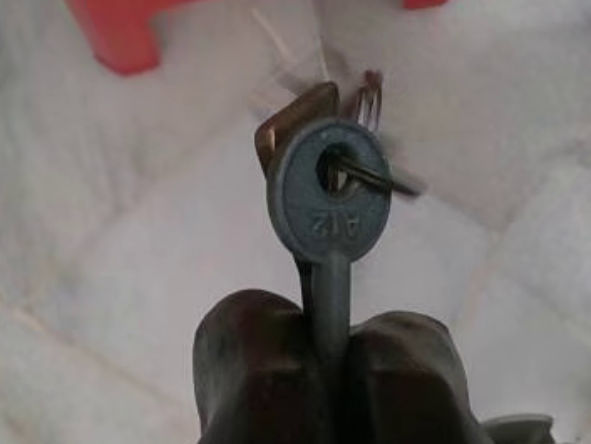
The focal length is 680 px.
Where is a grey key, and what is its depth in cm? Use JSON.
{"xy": [328, 215], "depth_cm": 8.2}
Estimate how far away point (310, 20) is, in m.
0.620
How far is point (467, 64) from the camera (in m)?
0.612
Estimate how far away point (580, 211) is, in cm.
60.9
